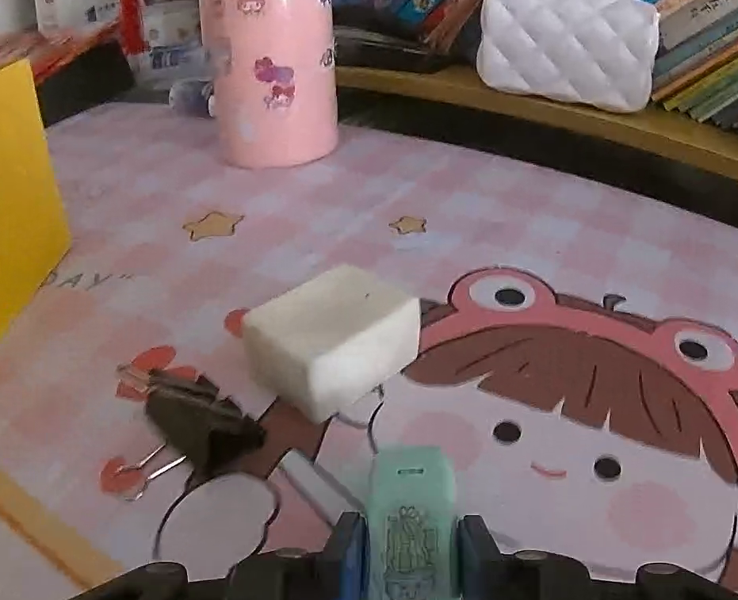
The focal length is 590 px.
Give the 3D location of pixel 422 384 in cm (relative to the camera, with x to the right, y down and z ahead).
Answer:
(2.0, 3.1, 21.6)

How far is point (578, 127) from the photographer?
1.248 feet

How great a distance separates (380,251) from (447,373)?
9.4cm

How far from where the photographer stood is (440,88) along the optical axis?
427mm

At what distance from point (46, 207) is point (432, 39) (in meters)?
0.33

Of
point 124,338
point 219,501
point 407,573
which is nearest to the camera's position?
point 407,573

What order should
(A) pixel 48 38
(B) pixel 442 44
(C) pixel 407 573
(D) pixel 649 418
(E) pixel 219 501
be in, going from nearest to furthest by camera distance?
(C) pixel 407 573, (E) pixel 219 501, (D) pixel 649 418, (B) pixel 442 44, (A) pixel 48 38

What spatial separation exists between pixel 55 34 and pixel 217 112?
49.6cm

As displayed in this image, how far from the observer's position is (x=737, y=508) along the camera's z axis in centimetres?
16.2

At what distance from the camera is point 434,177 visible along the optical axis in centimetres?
37.0

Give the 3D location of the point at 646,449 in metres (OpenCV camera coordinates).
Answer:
(0.097, 0.050, 0.186)

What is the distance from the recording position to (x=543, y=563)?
0.09 m

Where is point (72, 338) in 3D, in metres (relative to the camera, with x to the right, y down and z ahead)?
(-0.137, 0.013, 0.250)

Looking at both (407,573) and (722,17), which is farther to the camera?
(722,17)

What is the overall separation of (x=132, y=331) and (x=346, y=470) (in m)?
0.12

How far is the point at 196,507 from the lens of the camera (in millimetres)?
173

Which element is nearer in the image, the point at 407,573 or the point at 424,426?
the point at 407,573

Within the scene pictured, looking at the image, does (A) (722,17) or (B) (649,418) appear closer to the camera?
(B) (649,418)

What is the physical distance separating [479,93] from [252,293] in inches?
9.57

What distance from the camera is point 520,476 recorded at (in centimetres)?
17.9

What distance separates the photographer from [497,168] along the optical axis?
1.261 feet

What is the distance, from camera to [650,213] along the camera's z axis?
0.34 metres

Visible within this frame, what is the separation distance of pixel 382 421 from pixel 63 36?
71.8cm
